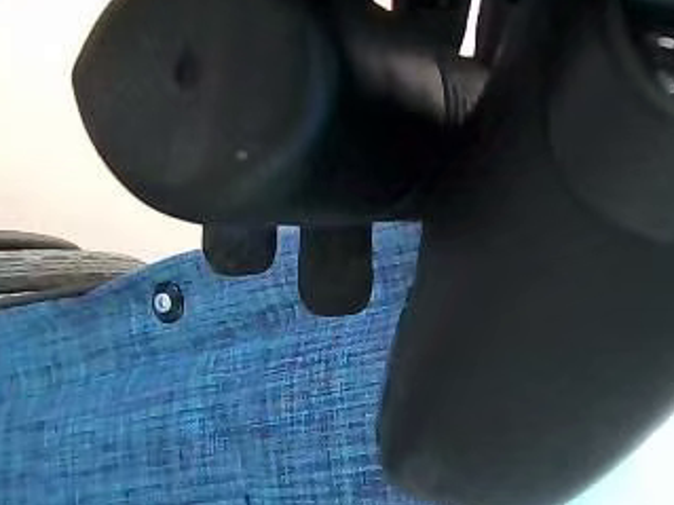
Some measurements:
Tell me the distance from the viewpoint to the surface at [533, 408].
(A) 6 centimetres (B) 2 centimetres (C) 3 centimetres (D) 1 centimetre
(A)
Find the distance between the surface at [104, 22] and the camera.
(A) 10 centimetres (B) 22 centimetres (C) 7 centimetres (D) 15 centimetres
(C)
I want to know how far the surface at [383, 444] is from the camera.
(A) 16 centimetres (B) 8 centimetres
(B)
